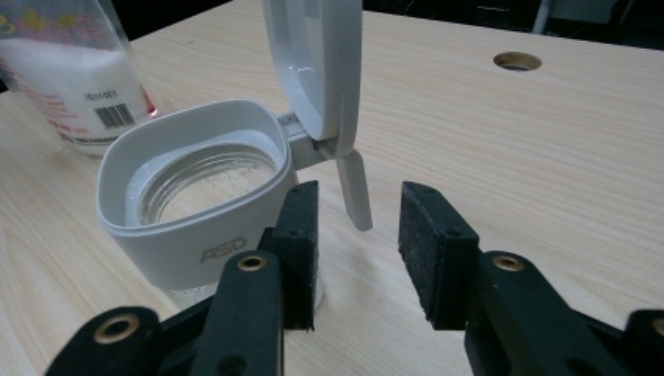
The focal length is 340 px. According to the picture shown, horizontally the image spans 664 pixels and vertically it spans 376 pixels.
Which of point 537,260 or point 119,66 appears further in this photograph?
point 119,66

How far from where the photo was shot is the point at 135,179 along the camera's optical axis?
0.495ft

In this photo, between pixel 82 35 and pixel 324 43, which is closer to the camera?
pixel 324 43

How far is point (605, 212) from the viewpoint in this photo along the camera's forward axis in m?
0.223

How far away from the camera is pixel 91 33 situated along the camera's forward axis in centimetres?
25.9

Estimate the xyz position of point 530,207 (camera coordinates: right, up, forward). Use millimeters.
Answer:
(136, -14, 232)

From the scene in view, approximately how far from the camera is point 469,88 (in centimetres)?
34.8

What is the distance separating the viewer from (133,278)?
0.222 metres

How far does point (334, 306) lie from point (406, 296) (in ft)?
0.137

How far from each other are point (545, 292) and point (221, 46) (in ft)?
1.751

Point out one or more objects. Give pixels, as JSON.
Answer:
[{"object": "jar", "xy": [194, 204]}]

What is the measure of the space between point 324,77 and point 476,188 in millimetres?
189

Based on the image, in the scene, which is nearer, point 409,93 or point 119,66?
point 119,66

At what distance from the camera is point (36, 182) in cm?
30.7

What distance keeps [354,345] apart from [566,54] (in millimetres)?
400

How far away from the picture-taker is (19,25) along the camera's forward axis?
9.77 inches

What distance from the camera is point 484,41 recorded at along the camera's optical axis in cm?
42.5

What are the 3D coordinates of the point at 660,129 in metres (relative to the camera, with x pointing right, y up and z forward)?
(0.268, 0.048, 0.276)
